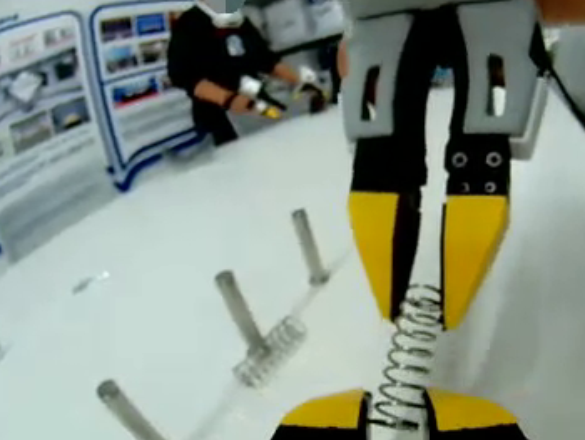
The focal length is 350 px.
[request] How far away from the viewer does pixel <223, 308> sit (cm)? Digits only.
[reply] 27.6
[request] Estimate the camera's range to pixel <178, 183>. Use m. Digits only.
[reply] 0.882
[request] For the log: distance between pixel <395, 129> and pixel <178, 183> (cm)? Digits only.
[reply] 83.0
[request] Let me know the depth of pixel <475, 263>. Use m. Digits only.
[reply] 0.102
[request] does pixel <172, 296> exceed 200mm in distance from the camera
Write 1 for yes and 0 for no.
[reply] 1
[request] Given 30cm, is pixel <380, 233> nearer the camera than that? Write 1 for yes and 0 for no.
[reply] 1
